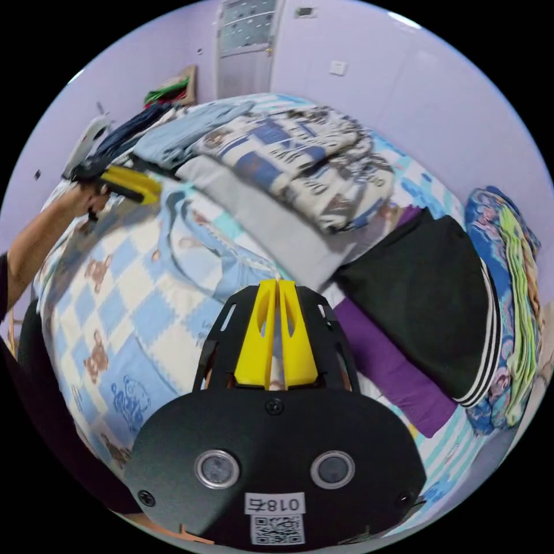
How far away does the surface at (300, 294) sit from the point where this was shot? (Unit: millimetres) Answer: 103 mm
distance camera the surface at (218, 301)
(Unit: millimetres) Answer: 225 mm
Can you estimate how far the surface at (189, 305) is from the surface at (213, 191)? (Unit: millimetres) Answer: 191 mm
Now find how far the surface at (245, 346) is from the surface at (300, 294). (Unit: millimetres) Answer: 49 mm
